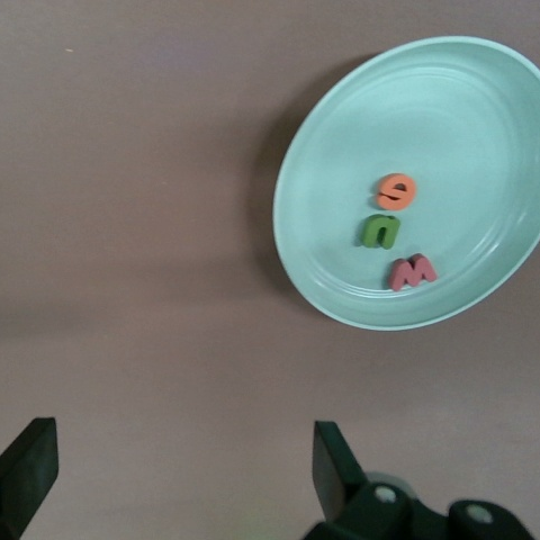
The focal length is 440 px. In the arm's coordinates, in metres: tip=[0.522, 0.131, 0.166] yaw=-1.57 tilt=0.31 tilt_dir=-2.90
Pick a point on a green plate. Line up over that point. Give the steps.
Green plate: at (462, 100)
Going straight down, the gripper lands at: (182, 260)
Error right in the image ≈ 0.186 m
Error up in the image ≈ 0.107 m
Image right, in the arm's axes = (cos(yaw), sin(yaw)) = (cos(-1.57), sin(-1.57)) = (0.001, -1.000)
Image up, in the arm's axes = (-sin(yaw), cos(yaw)) = (1.000, 0.001)
Move = error right × image right + error up × image up = 0.186 × (0.001, -1.000) + 0.107 × (1.000, 0.001) = (0.107, -0.186) m
New position = tip + move = (0.522, 0.131) + (0.107, -0.186) = (0.629, -0.055) m
Length of the move = √(0.107² + (-0.186)²) = 0.215 m
Already lined up (within 0.02 m)? 0.215 ≥ 0.02, so no
